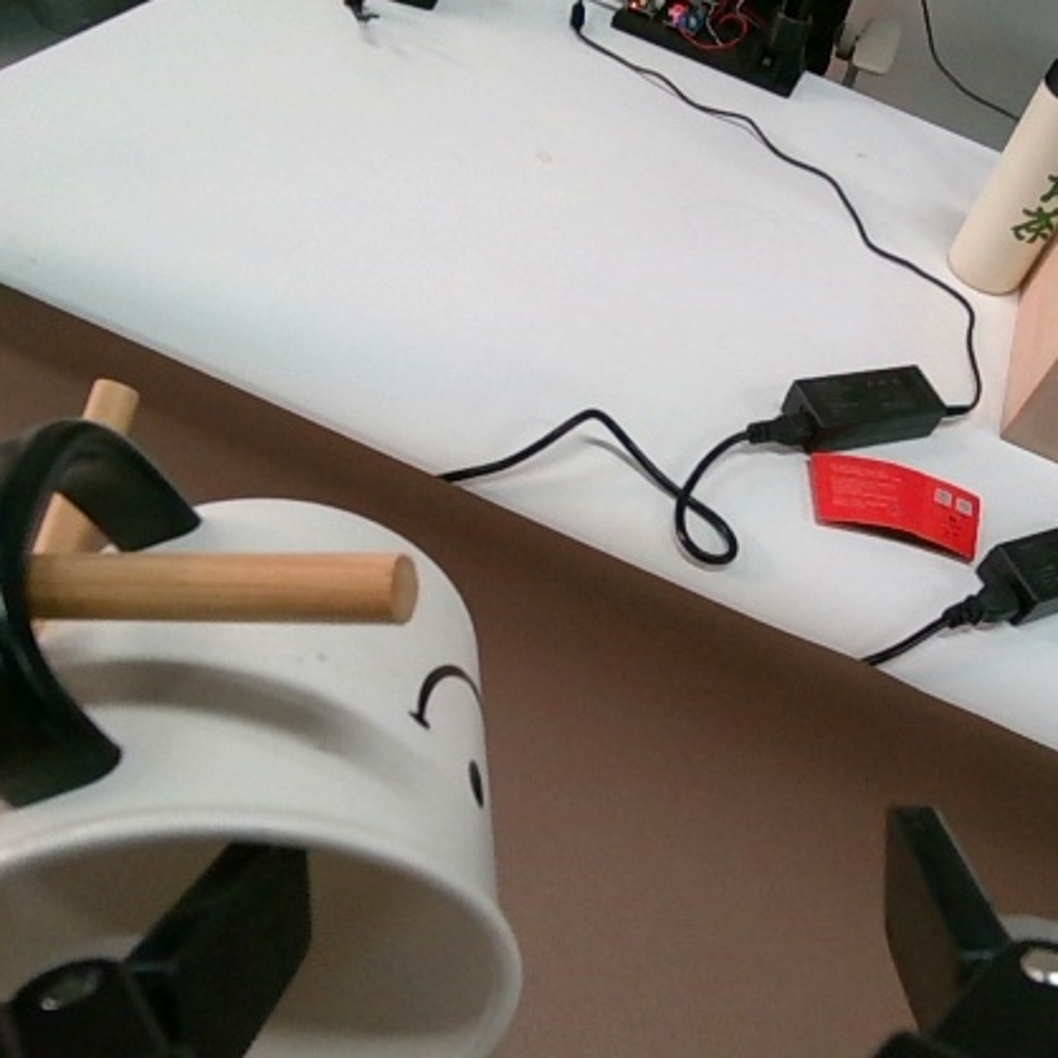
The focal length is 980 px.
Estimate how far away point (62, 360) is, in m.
0.55
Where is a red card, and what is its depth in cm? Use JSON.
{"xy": [854, 489], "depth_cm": 63.3}
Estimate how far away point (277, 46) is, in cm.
82.7
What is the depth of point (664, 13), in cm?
100.1
